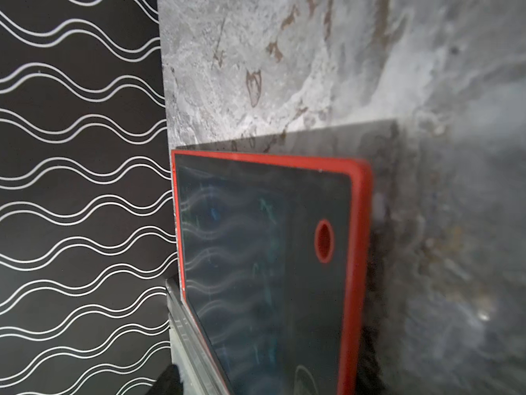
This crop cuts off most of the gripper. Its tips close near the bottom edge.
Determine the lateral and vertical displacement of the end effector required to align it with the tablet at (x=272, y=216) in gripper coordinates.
0.3 centimeters right / 4.7 centimeters up
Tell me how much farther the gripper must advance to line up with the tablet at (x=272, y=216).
3.0 centimeters
